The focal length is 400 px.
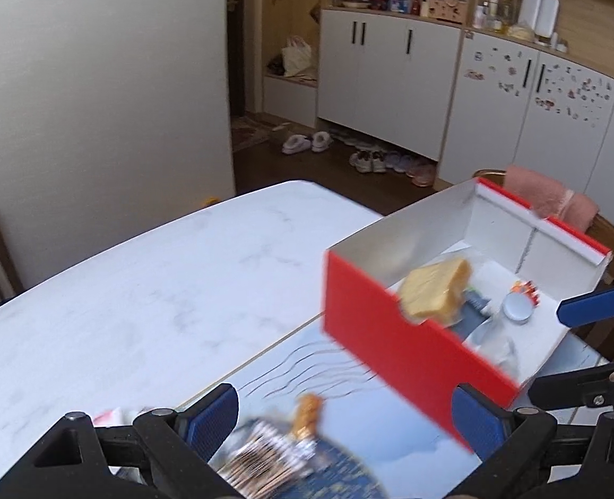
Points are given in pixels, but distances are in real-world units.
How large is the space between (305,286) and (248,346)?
113 mm

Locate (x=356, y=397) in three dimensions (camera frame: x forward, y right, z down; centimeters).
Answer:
(36.1, 4.6, 14.2)

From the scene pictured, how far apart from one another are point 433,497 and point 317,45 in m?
2.820

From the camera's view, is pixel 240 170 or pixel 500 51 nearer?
pixel 500 51

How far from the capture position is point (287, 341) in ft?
1.371

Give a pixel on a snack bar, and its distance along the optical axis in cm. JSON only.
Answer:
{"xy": [309, 413], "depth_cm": 32.8}

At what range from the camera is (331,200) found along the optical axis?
652 mm

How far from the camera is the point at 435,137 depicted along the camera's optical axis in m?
2.087

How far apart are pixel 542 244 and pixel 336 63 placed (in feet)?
7.380

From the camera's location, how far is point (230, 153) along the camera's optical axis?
143.3 cm

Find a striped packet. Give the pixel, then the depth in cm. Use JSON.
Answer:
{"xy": [260, 464], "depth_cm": 28.5}

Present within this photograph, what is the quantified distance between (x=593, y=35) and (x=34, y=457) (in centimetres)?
230.1

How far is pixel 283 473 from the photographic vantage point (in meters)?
0.281

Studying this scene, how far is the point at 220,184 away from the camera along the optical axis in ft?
4.795

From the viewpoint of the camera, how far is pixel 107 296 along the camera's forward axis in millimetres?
469

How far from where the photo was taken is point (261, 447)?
0.986 feet

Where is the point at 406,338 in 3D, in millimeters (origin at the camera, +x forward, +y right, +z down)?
(323, 84, 75)

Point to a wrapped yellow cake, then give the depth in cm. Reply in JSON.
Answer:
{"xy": [435, 289], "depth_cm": 40.2}

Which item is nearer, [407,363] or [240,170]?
[407,363]

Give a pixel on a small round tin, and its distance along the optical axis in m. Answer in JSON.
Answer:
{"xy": [518, 307], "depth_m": 0.429}

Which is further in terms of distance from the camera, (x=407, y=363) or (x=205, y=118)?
(x=205, y=118)
